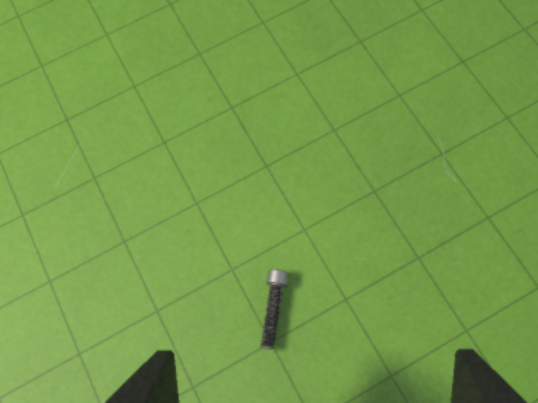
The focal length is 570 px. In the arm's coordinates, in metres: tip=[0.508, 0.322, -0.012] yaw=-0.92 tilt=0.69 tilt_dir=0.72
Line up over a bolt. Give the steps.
Bolt: pixel (273, 305)
Going straight down, the gripper lands at: (324, 391)
Gap right in the picture ≈ -0.017 m
Gap up in the picture ≈ 0.028 m
Picture right, in the arm's axes = (cos(yaw), sin(yaw)) = (cos(-0.92), sin(-0.92)) = (0.606, -0.796)
Picture up, in the arm's axes = (-sin(yaw), cos(yaw)) = (0.796, 0.606)
Move = gap right × picture right + gap up × picture up = -0.017 × (0.606, -0.796) + 0.028 × (0.796, 0.606) = (0.012, 0.031) m
Target = tip + move = (0.508, 0.322) + (0.012, 0.031) = (0.520, 0.353) m
Distance to move = √(0.012² + 0.031²) = 0.033 m
Lined up already (within 0.02 m)? 0.033 ≥ 0.02, so no
